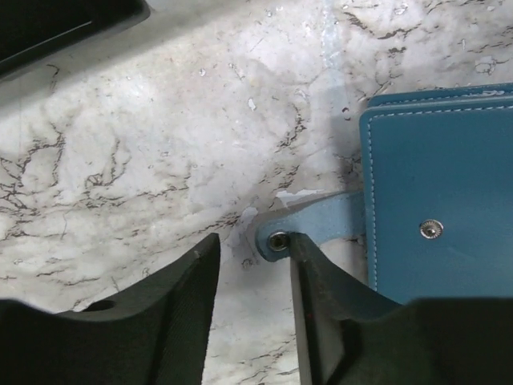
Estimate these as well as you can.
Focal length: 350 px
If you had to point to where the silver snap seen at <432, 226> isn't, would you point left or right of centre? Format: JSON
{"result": "left"}

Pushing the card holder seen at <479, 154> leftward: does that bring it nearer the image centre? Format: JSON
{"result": "yes"}

